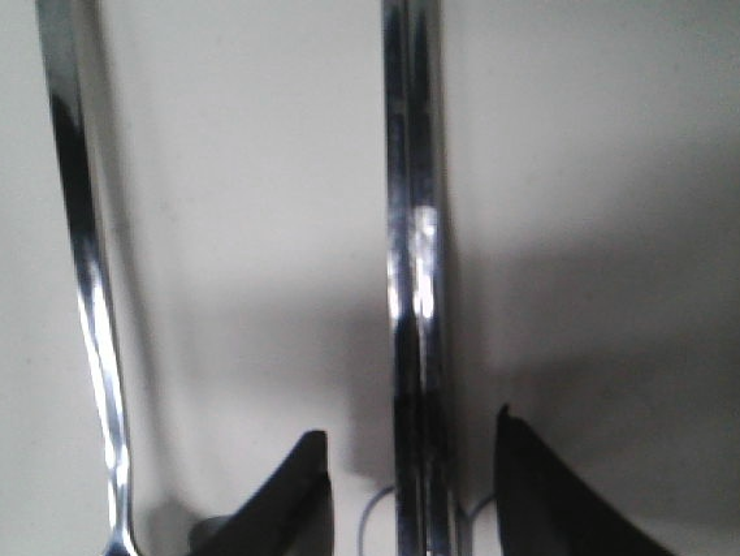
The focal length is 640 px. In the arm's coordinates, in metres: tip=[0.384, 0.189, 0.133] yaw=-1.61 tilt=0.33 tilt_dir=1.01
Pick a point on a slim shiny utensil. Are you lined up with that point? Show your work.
Slim shiny utensil: at (427, 552)
Going straight down, the gripper lands at: (434, 446)
Error right in the picture ≈ -0.002 m
Error up in the picture ≈ -0.024 m
Picture right, in the arm's axes = (cos(yaw), sin(yaw)) = (cos(-1.61), sin(-1.61)) = (-0.039, -0.999)
Picture up, in the arm's axes = (-sin(yaw), cos(yaw)) = (0.999, -0.039)
Move = error right × picture right + error up × picture up = -0.002 × (-0.039, -0.999) + (-0.024) × (0.999, -0.039) = (-0.024, 0.003) m
Goal = tip + move = (0.384, 0.189) + (-0.024, 0.003) = (0.360, 0.192) m
Length of the move = √((-0.024)² + 0.003²) = 0.024 m
Lined up (within 0.02 m)? 0.024 ≥ 0.02, so no
